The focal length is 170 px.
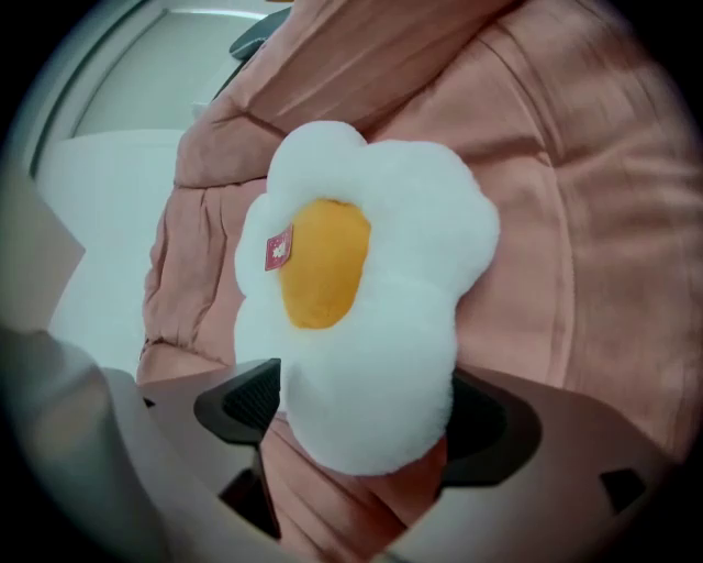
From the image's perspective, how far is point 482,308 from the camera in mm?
97

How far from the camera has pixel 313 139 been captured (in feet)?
0.456

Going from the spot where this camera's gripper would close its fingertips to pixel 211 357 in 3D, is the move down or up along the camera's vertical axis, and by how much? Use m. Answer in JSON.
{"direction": "down", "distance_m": 0.074}

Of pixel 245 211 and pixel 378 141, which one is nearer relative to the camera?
pixel 378 141

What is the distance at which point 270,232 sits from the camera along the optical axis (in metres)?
0.184

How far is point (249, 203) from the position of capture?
253 millimetres

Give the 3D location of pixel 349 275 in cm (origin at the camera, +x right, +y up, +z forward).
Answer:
(-0.5, 0.5, 12.2)

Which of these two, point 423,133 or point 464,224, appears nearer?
point 464,224

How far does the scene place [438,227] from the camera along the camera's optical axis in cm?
8.6

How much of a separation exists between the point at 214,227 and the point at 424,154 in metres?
0.373

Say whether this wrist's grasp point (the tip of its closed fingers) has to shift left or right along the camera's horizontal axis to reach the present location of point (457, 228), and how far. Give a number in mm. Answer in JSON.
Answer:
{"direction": "right", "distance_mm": 62}

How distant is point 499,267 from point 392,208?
8.4cm

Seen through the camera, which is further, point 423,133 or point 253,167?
point 253,167

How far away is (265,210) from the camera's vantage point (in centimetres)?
18.7

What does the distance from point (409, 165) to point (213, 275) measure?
14.48 inches

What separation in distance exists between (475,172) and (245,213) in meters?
0.337

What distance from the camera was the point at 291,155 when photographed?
0.504 ft

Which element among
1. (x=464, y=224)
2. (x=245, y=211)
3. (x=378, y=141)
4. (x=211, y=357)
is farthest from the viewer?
(x=245, y=211)

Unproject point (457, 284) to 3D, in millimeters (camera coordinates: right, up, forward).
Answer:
(59, -1, 89)

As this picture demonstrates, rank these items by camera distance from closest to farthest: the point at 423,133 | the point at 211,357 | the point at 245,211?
the point at 423,133
the point at 211,357
the point at 245,211

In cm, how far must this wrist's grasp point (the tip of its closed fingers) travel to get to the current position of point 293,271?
9.3

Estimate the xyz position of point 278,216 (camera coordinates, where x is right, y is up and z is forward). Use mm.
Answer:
(-92, 78, 177)

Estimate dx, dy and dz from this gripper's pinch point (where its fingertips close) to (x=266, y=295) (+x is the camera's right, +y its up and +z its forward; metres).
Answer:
(-0.097, 0.039, 0.071)

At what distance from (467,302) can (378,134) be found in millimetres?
196

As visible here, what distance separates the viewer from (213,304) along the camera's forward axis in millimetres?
258

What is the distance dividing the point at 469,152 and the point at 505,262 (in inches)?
3.67

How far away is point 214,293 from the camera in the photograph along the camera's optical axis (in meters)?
0.269
